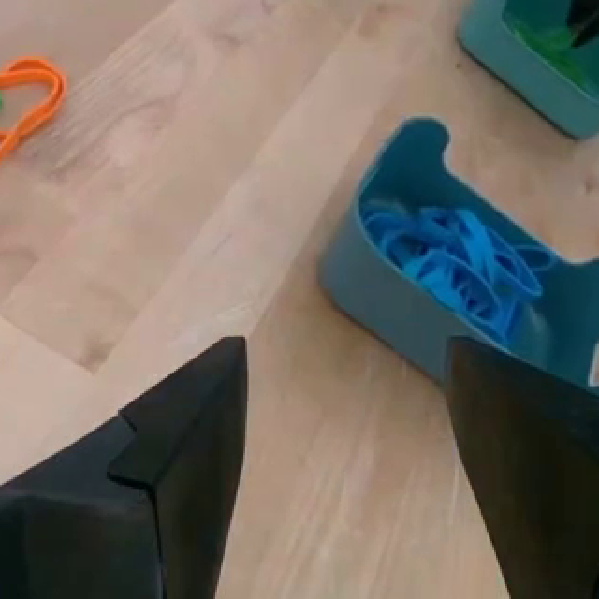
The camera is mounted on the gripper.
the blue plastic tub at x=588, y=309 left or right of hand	Right
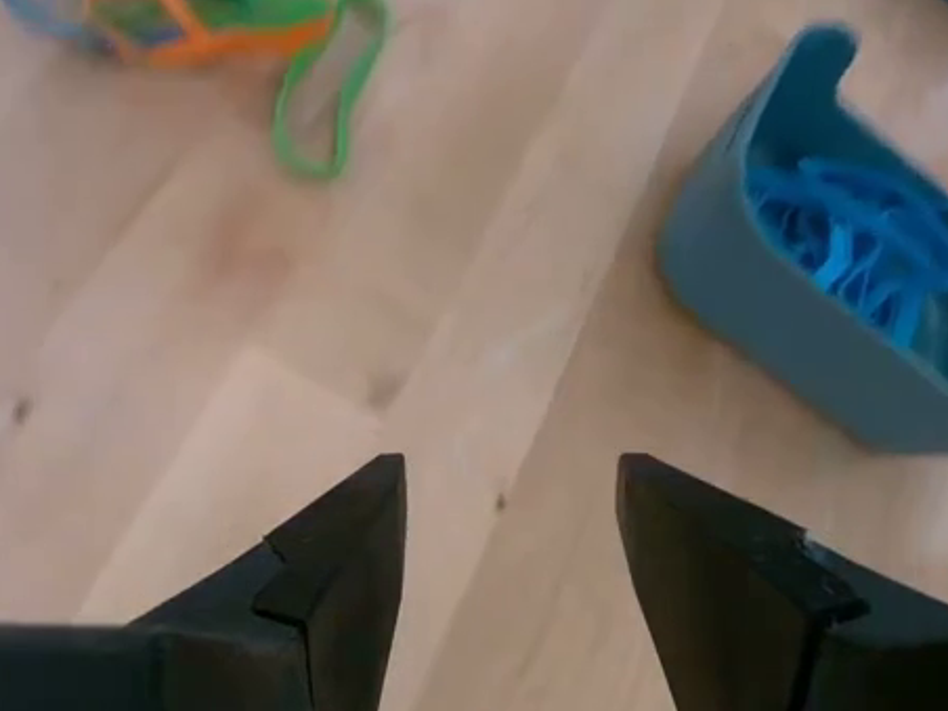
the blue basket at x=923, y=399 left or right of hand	Right
